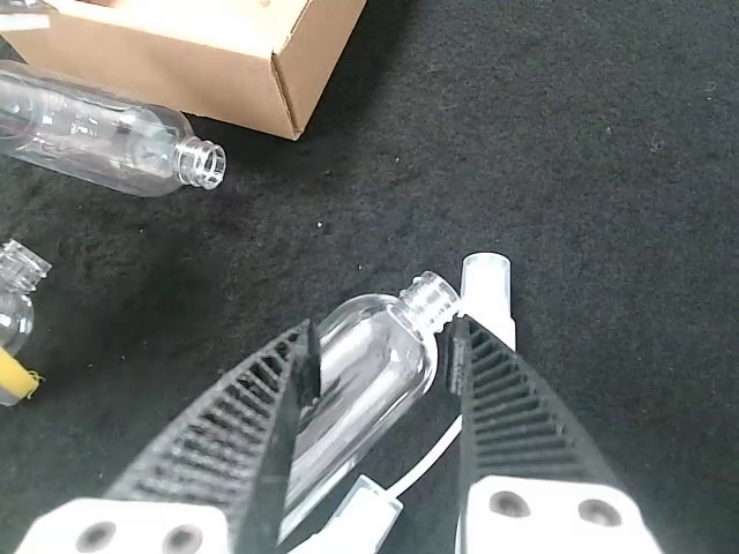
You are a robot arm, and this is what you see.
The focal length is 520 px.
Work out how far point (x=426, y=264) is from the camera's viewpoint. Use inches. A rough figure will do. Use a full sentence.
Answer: The estimated depth of point (x=426, y=264) from the camera is 8 inches.
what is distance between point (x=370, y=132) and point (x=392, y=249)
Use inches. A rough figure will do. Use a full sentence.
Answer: Measured point to point, point (x=370, y=132) and point (x=392, y=249) are 2 inches apart.
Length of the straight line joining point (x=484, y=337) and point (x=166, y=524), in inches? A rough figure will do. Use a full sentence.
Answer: The vector from point (x=484, y=337) to point (x=166, y=524) has a length of 3 inches.
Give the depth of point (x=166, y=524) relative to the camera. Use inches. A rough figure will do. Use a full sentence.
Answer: From the lens, point (x=166, y=524) is about 3 inches away.
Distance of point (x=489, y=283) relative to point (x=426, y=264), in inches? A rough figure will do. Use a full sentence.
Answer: As the crow flies, point (x=426, y=264) to point (x=489, y=283) is 1 inch.
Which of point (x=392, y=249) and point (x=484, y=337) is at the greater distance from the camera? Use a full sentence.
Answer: Seen from the camera, of point (x=392, y=249) and point (x=484, y=337) the further one is point (x=392, y=249).
